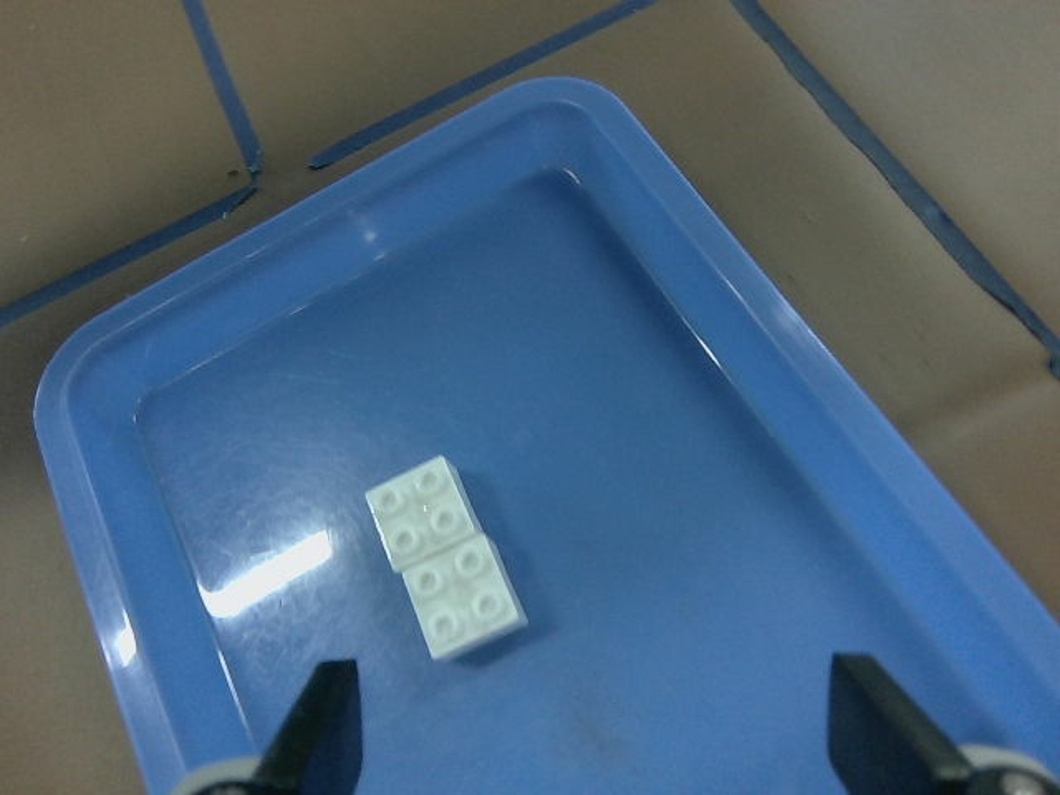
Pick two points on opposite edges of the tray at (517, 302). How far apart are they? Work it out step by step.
Real span ≈ 31.2 cm
Edge pixels: (40, 441), (896, 434)
Span in the image = sqrt((896 - 40)^2 + (441 - 434)^2) = 856 px
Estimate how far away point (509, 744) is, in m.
0.261
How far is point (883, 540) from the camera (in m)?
0.255
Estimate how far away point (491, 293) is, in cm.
32.5
